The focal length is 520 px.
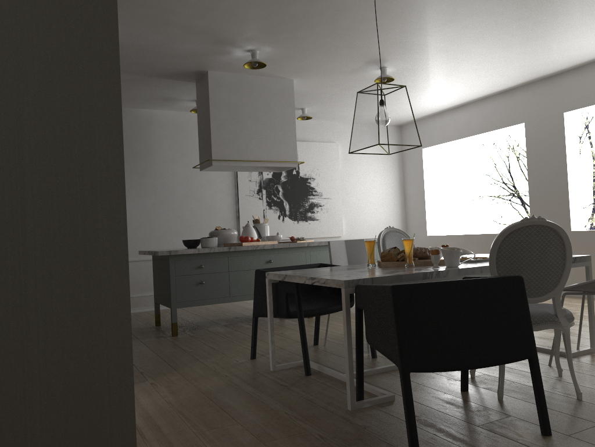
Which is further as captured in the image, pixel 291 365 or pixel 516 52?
pixel 516 52

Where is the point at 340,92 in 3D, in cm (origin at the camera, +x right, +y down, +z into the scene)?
(48, -148, 580)

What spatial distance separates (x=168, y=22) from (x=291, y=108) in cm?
176

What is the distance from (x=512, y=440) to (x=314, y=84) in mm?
4252

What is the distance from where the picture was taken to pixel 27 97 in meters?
0.68

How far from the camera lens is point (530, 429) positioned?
1992 mm

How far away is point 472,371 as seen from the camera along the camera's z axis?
271 cm

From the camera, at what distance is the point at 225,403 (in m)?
2.49

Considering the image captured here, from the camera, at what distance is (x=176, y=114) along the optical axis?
20.6 feet

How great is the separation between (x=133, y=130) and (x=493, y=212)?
15.4ft

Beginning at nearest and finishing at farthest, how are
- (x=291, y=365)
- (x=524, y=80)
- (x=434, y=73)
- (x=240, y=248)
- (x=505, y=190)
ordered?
1. (x=291, y=365)
2. (x=240, y=248)
3. (x=434, y=73)
4. (x=524, y=80)
5. (x=505, y=190)

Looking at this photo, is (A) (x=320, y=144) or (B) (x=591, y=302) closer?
(B) (x=591, y=302)

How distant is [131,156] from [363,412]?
4.65 metres

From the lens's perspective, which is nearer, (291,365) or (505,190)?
(291,365)

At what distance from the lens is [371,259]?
3.05 metres

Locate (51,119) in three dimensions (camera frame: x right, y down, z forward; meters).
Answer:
(-0.33, -0.14, 0.69)

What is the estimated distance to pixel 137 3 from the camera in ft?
11.2

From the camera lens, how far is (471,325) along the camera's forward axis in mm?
1954

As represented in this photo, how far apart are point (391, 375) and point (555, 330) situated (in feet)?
2.88

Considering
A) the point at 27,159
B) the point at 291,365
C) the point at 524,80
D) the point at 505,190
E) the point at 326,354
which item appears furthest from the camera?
the point at 505,190

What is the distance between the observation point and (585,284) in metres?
2.75

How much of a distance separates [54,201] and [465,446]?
1718 mm

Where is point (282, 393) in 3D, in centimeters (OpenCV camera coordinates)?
(-8, 86, 261)
